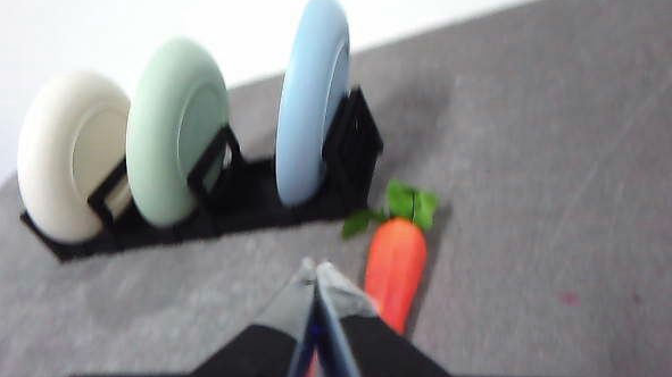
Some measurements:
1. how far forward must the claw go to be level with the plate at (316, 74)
Approximately 28.1 cm
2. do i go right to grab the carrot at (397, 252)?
Yes
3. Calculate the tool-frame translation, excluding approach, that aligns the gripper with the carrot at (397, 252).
Right 5.9 cm, then down 11.3 cm
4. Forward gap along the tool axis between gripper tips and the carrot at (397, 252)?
Approximately 21.1 cm
